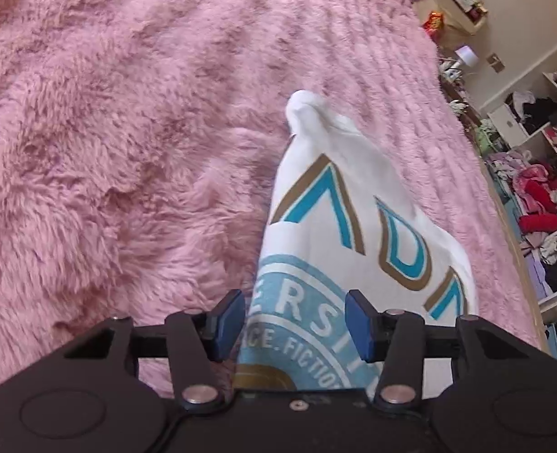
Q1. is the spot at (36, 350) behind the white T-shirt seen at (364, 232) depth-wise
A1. No

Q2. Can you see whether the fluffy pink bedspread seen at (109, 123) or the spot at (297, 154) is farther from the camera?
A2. spot at (297, 154)

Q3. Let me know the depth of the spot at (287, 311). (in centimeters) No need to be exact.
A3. 17

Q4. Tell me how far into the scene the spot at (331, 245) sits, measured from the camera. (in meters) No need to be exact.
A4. 0.21

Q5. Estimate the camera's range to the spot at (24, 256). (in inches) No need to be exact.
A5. 5

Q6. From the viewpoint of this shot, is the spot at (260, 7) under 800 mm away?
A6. Yes

